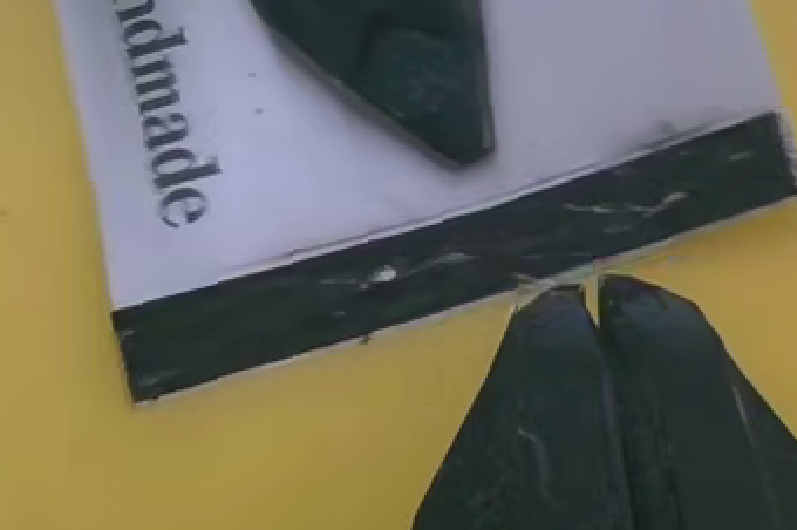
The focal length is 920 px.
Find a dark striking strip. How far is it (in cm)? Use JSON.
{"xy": [474, 261], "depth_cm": 10.8}
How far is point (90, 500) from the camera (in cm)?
9.6
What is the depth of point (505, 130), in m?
0.11
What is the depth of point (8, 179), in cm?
11.5
